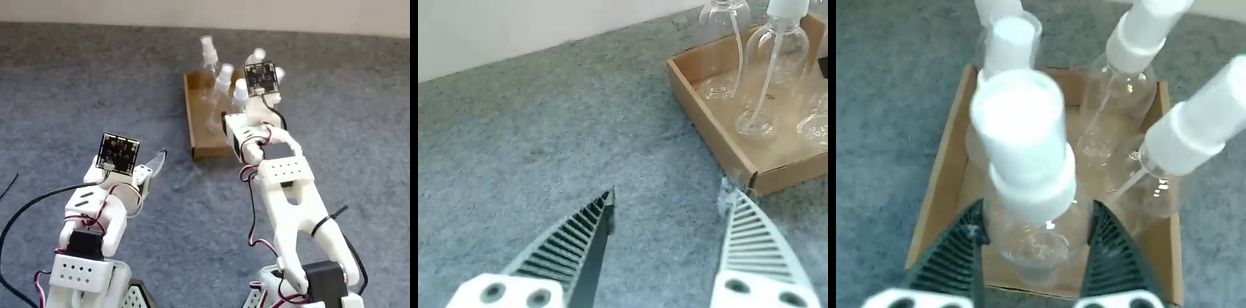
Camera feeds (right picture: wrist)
Tell me if the cardboard box near 942,193 is nearer to the camera than 78 millimeters. Answer in JSON.
=> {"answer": false}
I'm wondering how far the cardboard box near 942,193 is from the spot at pixel 1221,226. Measure in millimeters. Answer in JSON.
=> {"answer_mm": 198}
For the spot at pixel 1221,226 and the spot at pixel 931,205, how much farther from the camera is the first? Measure in millimeters. Answer in JSON.
=> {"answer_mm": 34}
depth check: the spot at pixel 1075,12 vs the spot at pixel 877,282, which is farther
Answer in JSON.
=> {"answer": "spot at pixel 1075,12"}
